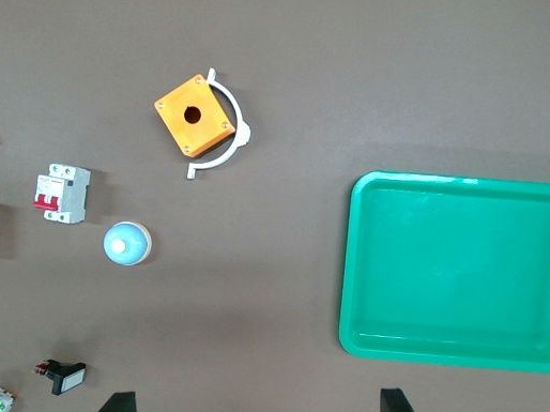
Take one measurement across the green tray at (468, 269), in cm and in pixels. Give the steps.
True size ≈ 25.9 cm
Edges: (461, 365), (475, 178)
Size in the image = √((475 - 461)² + (365 - 178)²) = 188 px
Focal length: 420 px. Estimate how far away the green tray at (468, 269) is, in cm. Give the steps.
Distance = focal length × true size / size in the image = 420 × 25.9 / 188 = 57.9 cm
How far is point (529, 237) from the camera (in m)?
0.581
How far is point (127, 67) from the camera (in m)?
0.580
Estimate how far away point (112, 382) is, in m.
0.641
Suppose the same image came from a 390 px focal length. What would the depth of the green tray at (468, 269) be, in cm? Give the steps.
Distance = focal length × true size / size in the image = 390 × 25.9 / 188 = 53.7 cm
